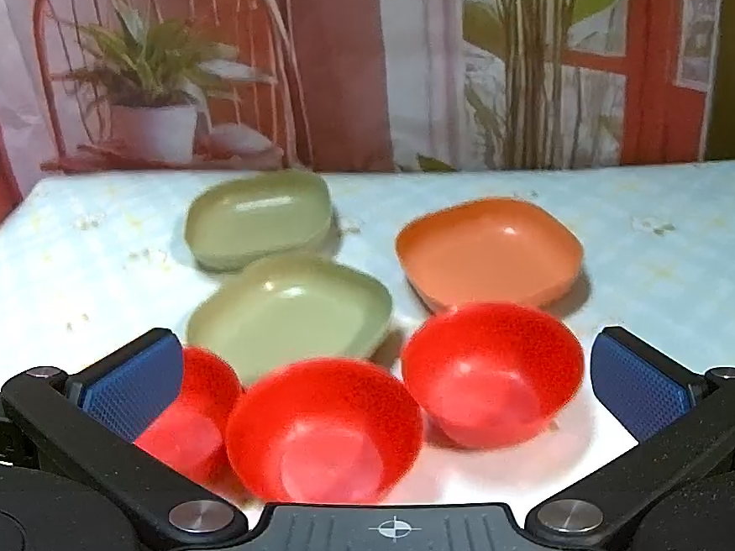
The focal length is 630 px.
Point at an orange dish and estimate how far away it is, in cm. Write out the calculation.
Position in the image: (489, 249)
Edges: (397, 257), (583, 252)
Span in pixels = √((583 - 397)² + (257 - 252)²) = 186 px
True span ≈ 15.8 cm
Distance from the camera = focal length × true span / span in pixels = 630 × 15.8 / 186 = 53.5 cm
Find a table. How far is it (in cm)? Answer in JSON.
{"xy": [711, 254], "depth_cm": 52.3}
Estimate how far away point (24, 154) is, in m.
0.909
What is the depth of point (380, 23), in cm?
71.0
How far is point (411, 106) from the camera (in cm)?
75.8
